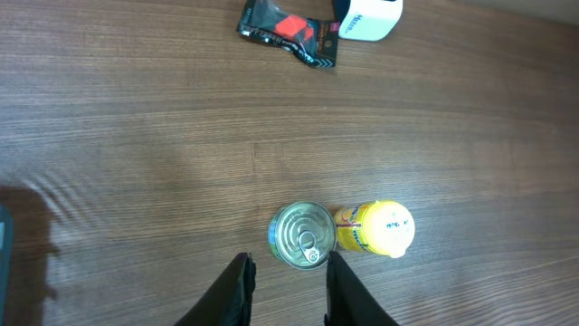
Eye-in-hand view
Q1. Give me the depth of point 264,152.
A1. 366 millimeters.

Q2. Looking at this photo, what's the depth of point 538,215?
A2. 520 millimeters.

Q3. Which is the closer of the two, point 207,268 or point 494,278?
A3. Point 207,268.

